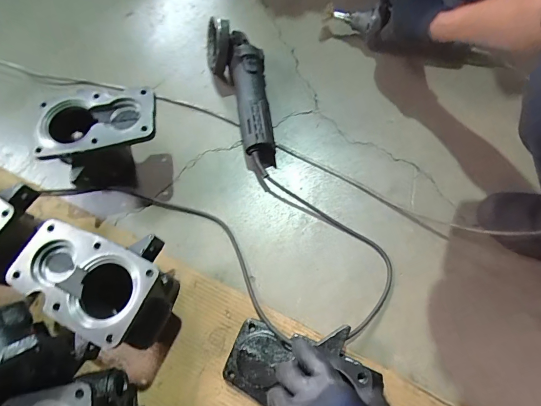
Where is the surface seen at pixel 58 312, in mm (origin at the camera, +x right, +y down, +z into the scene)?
(-266, 138, 423)

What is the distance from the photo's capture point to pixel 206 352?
509mm

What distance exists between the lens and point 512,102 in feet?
2.076

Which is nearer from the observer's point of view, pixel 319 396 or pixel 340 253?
pixel 319 396

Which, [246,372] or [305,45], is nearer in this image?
[246,372]

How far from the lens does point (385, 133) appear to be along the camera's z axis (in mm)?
641

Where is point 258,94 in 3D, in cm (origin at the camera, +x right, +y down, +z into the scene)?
(-2.3, -20.1, 62.4)

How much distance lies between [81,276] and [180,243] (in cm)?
16.9

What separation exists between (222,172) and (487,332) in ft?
1.655

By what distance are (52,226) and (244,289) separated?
29.0 cm

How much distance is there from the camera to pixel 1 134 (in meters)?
0.710

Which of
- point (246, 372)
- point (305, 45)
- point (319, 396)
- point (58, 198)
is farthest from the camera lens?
point (305, 45)

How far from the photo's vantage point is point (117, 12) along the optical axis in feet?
2.458

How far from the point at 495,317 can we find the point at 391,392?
20.6 centimetres

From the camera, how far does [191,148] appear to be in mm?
650

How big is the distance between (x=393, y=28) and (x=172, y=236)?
0.559m

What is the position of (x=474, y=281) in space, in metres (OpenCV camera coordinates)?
(0.327, 0.126, 0.538)

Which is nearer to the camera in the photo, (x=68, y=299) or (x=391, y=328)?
(x=68, y=299)

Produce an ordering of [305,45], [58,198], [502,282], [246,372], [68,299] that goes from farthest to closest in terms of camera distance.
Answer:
1. [305,45]
2. [58,198]
3. [502,282]
4. [246,372]
5. [68,299]

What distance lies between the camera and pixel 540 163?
1.047ft

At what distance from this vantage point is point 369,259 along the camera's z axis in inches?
21.96

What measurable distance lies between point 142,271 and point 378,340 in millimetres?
354

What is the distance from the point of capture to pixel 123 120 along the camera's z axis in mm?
540
